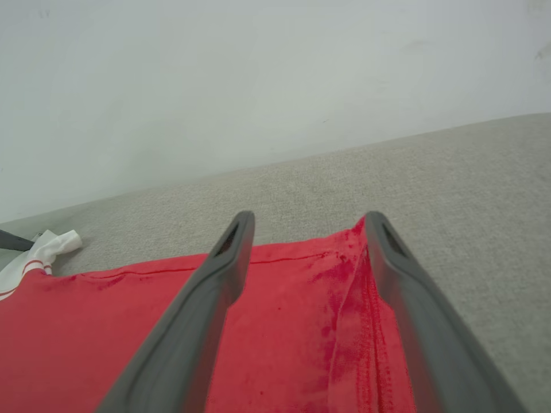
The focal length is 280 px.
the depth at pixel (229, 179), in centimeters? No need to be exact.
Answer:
36 centimeters.
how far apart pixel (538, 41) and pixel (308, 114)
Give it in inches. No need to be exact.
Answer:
15 inches.
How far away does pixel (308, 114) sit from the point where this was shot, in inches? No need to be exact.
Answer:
19 inches.
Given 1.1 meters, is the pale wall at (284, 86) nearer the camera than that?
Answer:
Yes.
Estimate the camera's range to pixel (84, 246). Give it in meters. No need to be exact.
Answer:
0.31 meters.
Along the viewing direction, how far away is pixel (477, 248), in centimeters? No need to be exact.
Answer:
16 centimeters.
